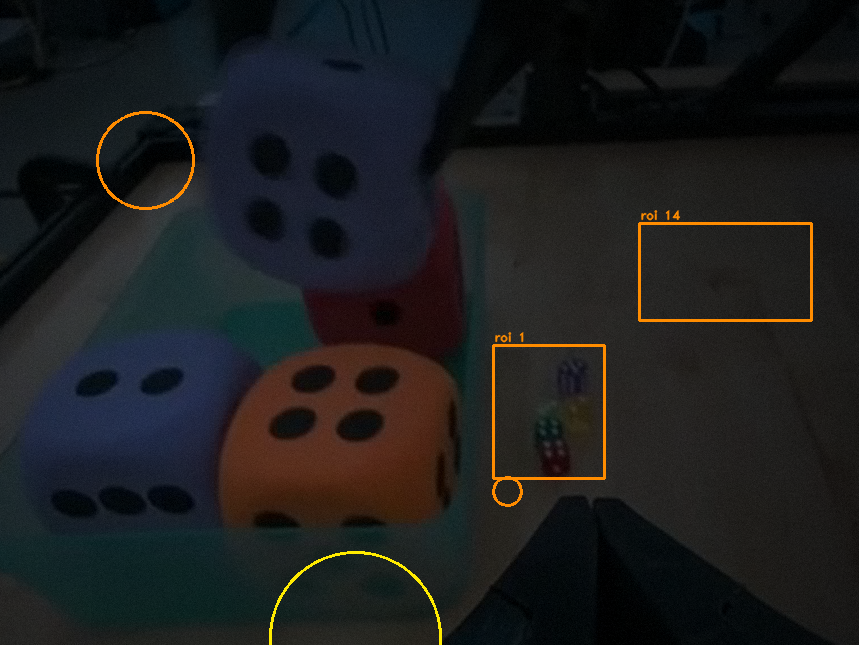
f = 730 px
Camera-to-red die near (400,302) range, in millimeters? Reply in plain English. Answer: 320 mm, roughly.
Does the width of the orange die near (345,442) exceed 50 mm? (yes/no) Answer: yes
